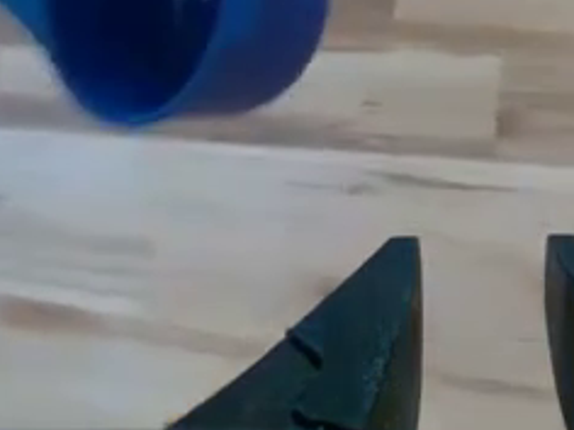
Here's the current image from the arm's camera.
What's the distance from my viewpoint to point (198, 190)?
39.0 cm
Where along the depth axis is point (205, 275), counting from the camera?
38.9 cm
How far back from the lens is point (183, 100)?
19.0 cm
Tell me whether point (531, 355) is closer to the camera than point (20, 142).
yes
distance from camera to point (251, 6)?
18.0 cm
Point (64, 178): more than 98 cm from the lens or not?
no
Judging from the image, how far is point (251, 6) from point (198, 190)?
21.5 cm
